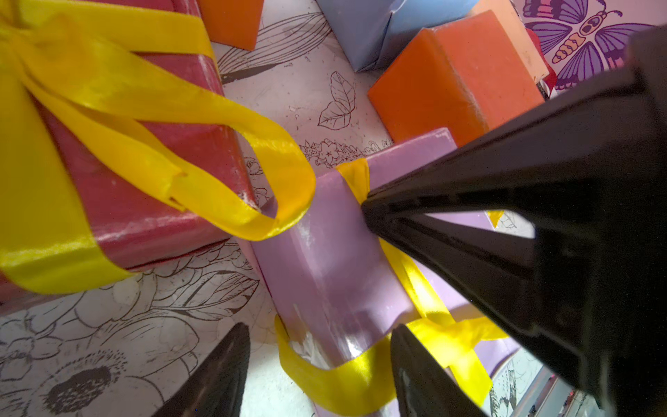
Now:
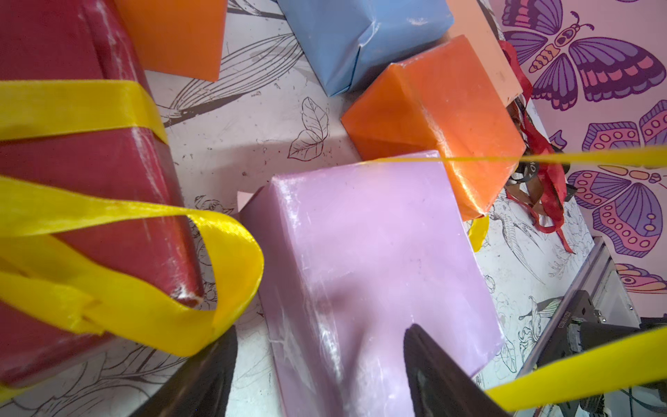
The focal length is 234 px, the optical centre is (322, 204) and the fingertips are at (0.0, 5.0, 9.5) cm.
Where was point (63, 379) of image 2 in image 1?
[119, 304]
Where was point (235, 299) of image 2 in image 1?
[293, 206]
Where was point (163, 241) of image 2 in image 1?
[227, 152]
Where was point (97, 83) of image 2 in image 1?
[170, 15]
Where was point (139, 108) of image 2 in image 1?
[203, 40]
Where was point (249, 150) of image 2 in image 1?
[282, 115]
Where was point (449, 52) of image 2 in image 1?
[478, 24]
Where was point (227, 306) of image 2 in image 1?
[288, 209]
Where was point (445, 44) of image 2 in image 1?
[474, 16]
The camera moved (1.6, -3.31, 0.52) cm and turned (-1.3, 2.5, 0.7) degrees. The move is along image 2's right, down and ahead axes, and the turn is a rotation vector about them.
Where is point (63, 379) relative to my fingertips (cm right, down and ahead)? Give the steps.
In image 1: (119, 304)
Lens distortion: small
Corrected for the turn = (119, 304) rotated by (1.3, -2.5, -0.7) degrees = (104, 304)
Parallax in y = 304 − 379 = -75 px
Pixels from centre = 304 − 204 = 100 px
Depth = (focal length × move down − pixels from centre × move ahead) ÷ parallax = (234 × (-3.31) − 100 × 0.52) ÷ (-75) = (-774.54 − 52) ÷ (-75) = -826.54 ÷ (-75) = 11.0 cm
Right of the camera ≈ -12.2 cm
Down from the camera ≈ 7.8 cm
Offset = (right, down, depth) − fingertips = (-12.2, 7.8, 11.0) − (0.0, 5.0, 9.5) = (-12.2, 2.8, 1.5) cm
Between the fingers? no
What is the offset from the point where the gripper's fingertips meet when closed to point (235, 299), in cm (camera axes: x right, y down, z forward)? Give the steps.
In image 1: (293, 206)
Lens distortion: small
Corrected for the turn = (293, 206) rotated by (1.3, -2.5, -0.7) degrees = (283, 201)
Parallax in y = 201 − 299 = -98 px
Pixels from centre = 201 − 204 = -3 px
Depth = (focal length × move down − pixels from centre × move ahead) ÷ parallax = (234 × (-3.31) − (-3) × 0.52) ÷ (-98) = (-774.54 − (-1.56)) ÷ (-98) = -772.98 ÷ (-98) = 7.9 cm
Right of the camera ≈ -2.9 cm
Down from the camera ≈ 3.0 cm
Offset = (right, down, depth) − fingertips = (-2.9, 3.0, 7.9) − (0.0, 5.0, 9.5) = (-2.9, -2.0, -1.6) cm
Between the fingers? no
